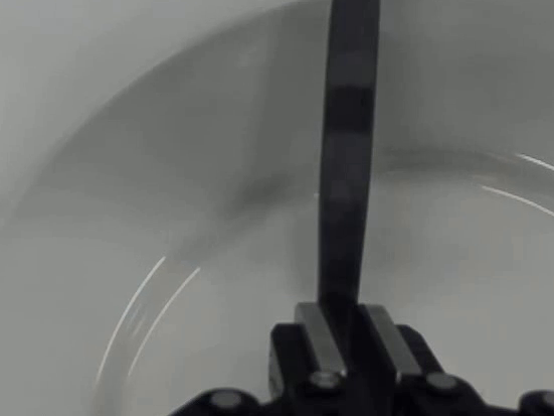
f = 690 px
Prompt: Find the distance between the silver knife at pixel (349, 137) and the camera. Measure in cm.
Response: The depth is 16.3 centimeters.

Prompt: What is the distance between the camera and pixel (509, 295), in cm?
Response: I'd say 19.4 centimeters.

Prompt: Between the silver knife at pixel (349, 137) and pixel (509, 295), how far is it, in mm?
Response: Roughly 68 millimeters.

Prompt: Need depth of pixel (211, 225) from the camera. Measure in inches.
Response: Somewhere near 7.2 inches.

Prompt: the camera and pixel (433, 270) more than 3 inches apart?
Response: yes

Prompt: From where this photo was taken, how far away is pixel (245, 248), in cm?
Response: I'd estimate 18.7 centimeters.

